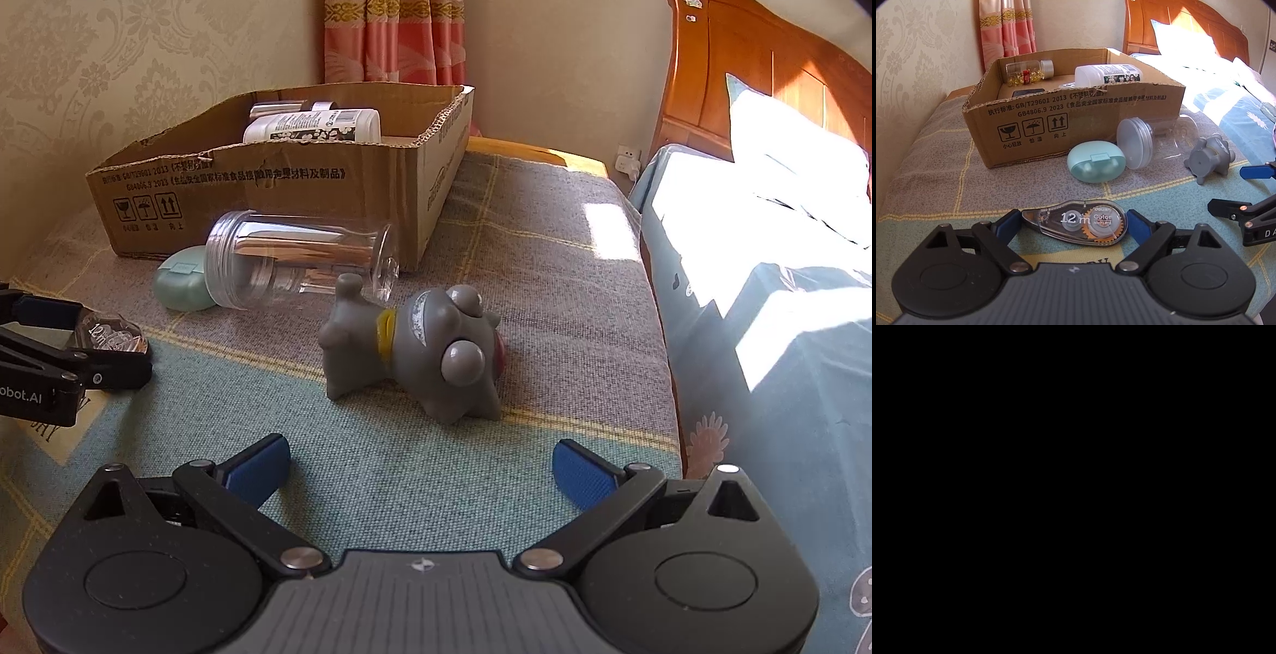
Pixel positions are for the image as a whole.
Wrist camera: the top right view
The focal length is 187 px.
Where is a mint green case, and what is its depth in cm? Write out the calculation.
Position in the image: (1096, 162)
Edges: (1067, 165), (1125, 158)
Span in pixels = sqrt((1125 - 1067)^2 + (165 - 158)^2) = 58 px
Real span: about 5.8 cm
Depth = focal length * real span / span in pixels = 187 * 5.8 / 58 = 18.7 cm
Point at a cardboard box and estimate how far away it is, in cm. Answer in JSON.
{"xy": [1066, 110], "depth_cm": 16.9}
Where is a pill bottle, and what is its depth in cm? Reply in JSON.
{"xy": [1029, 71], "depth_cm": 30.9}
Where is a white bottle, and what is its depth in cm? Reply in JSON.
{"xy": [1108, 74], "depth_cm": 19.6}
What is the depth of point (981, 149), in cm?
17.1
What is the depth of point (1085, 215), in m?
0.138
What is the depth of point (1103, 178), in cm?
17.6
